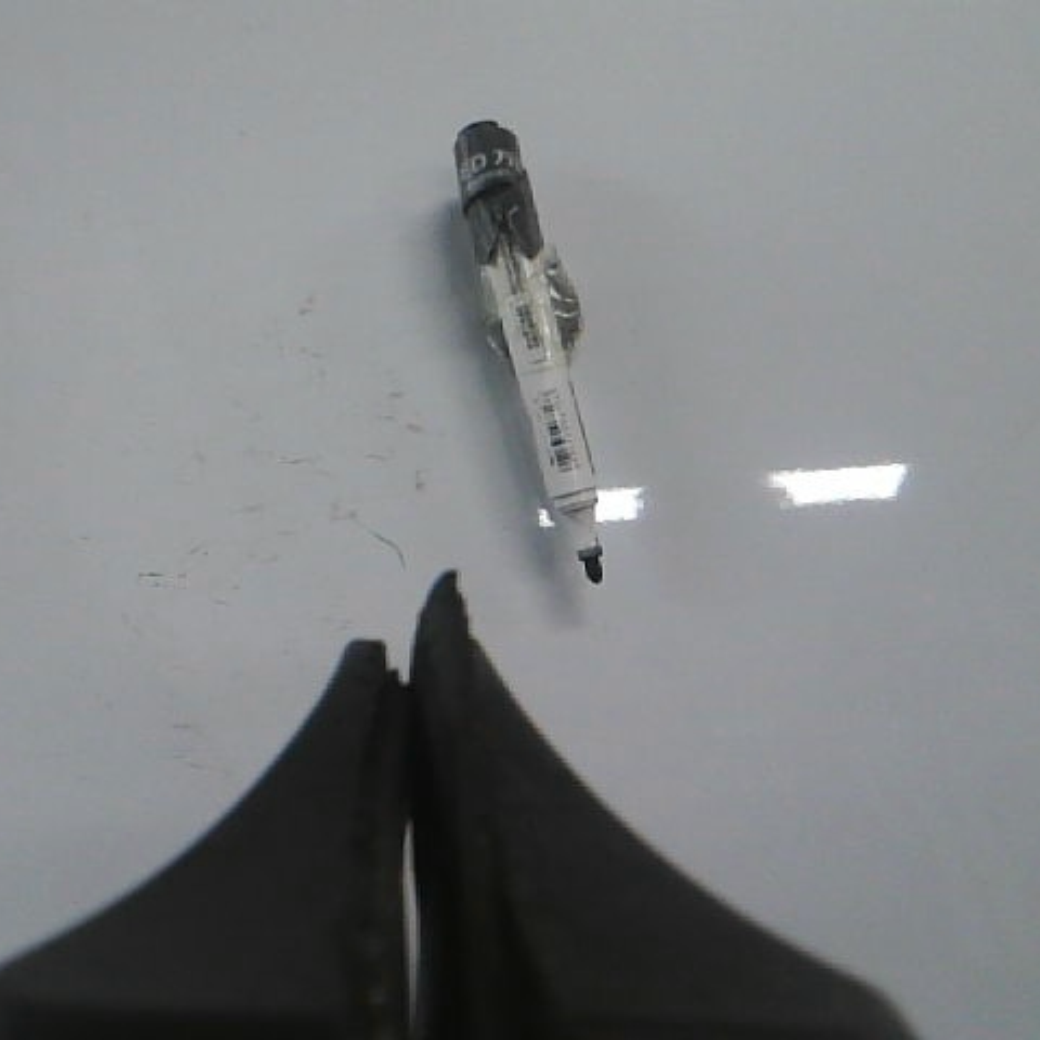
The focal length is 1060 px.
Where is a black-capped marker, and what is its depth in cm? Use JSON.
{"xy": [529, 349], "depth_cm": 30.9}
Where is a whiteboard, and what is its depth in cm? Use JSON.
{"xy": [50, 261], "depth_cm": 35.1}
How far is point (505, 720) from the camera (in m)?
0.093
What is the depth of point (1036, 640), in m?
0.305
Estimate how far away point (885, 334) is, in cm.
32.3
